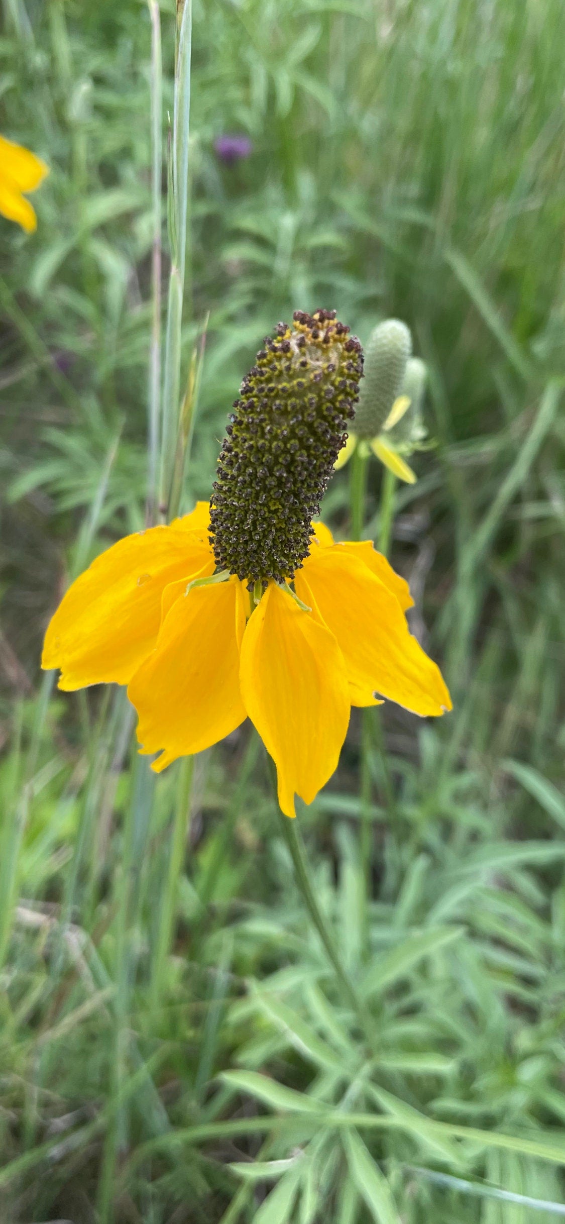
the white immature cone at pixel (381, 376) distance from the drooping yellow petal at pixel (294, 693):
5.2 cm.
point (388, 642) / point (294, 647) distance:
1.2 cm.
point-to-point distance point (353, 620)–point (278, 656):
1.1 cm.
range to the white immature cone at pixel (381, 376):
13.2 cm.
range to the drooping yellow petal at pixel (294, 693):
10.3 cm.
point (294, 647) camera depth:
10.4 cm.
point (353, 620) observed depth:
10.9 cm.
